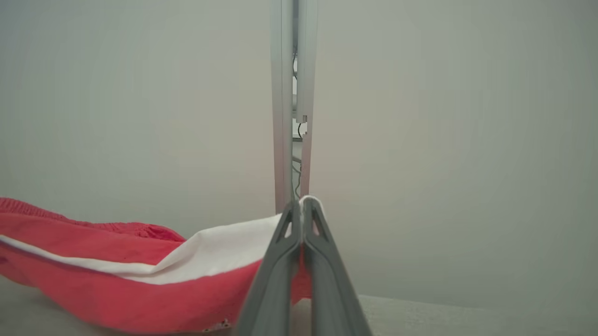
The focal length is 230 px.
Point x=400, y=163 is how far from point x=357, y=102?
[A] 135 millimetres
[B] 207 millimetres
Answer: A
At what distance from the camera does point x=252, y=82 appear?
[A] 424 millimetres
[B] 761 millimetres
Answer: A
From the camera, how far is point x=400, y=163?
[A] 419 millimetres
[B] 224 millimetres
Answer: A
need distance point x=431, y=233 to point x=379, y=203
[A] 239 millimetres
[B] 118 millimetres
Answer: B
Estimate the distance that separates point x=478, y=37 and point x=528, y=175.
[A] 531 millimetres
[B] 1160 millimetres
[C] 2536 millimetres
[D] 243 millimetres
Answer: D
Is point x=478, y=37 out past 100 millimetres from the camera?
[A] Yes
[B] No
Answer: A
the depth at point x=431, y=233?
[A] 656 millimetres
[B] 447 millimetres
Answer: B
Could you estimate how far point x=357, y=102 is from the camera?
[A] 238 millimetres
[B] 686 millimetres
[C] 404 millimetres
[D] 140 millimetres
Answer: C
